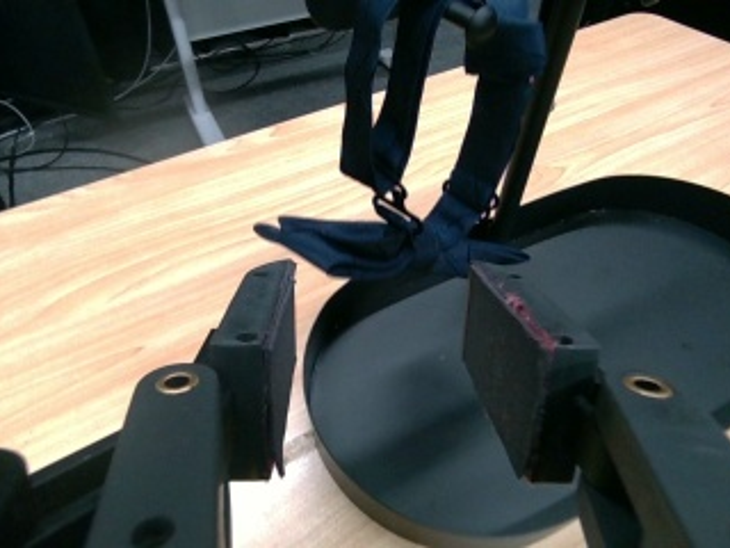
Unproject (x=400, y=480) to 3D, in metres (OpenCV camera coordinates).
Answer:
(0.016, 0.097, 0.233)

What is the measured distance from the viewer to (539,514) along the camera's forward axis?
8.75 inches

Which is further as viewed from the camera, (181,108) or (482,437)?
(181,108)

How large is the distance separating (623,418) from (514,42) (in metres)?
0.10

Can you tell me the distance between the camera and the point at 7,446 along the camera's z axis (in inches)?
9.40

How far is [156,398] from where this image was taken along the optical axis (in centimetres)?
6.4

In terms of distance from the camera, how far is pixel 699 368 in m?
0.27

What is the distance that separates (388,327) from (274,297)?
20.3cm

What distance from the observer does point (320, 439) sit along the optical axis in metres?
0.22

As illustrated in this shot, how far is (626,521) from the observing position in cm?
6.5

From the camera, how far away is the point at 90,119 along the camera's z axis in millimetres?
1570

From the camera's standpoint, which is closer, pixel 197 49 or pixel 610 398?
pixel 610 398

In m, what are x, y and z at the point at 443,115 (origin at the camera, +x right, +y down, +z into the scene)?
(0.068, -0.140, 0.441)

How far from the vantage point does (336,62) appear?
1.84 meters

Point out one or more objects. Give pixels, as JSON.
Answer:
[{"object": "strap", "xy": [398, 195]}]

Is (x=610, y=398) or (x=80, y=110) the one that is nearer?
(x=610, y=398)

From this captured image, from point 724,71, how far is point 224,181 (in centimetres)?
47.9

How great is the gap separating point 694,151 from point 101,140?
1.57 meters
